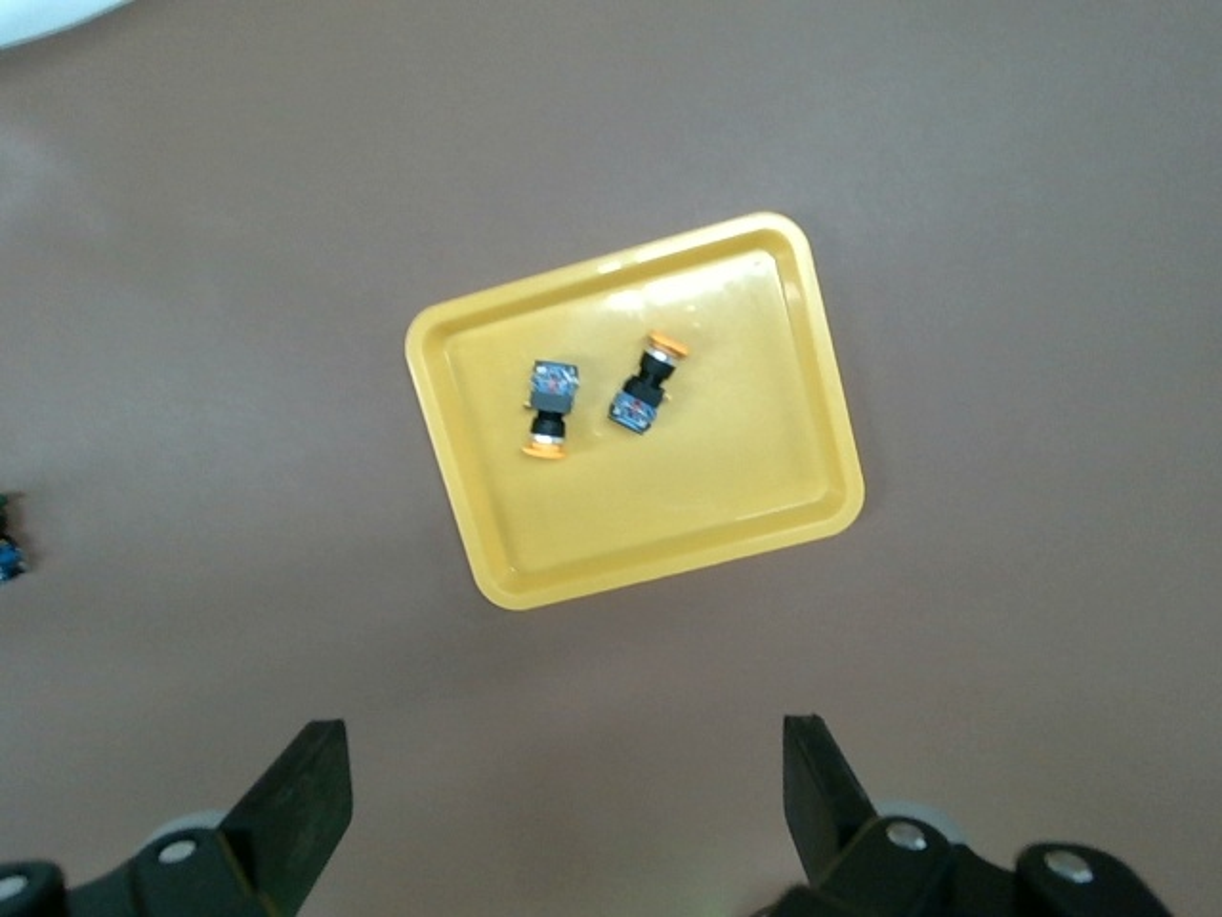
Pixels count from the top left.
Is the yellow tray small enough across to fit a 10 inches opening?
nope
